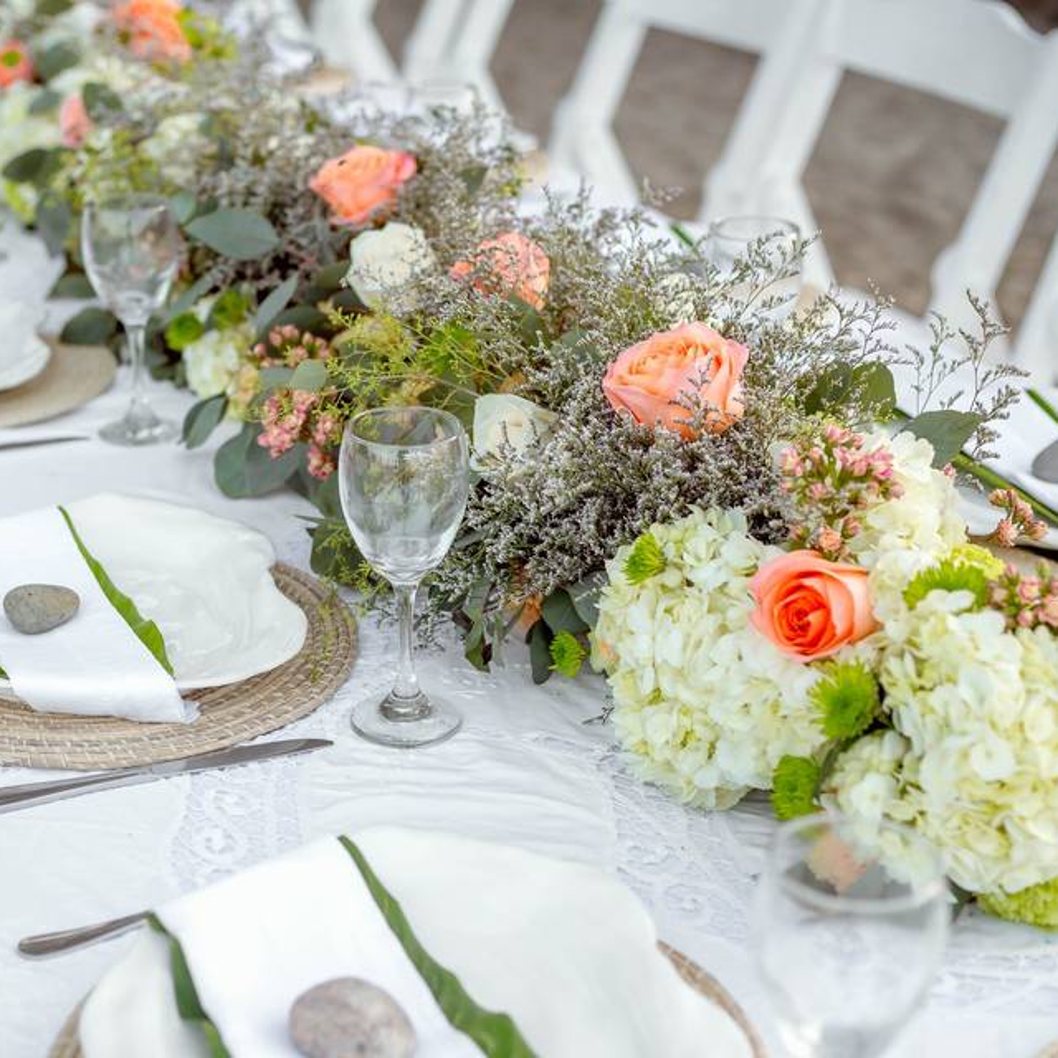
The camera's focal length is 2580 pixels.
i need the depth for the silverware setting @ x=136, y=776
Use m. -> about 1.51 metres
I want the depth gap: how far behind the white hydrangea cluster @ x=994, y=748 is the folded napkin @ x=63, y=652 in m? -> about 0.26 metres
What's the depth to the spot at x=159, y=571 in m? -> about 1.71 metres
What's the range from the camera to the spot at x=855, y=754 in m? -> about 1.39 metres
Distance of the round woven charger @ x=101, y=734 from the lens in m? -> about 1.54 metres
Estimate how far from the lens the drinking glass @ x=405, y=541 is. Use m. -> about 1.49 metres
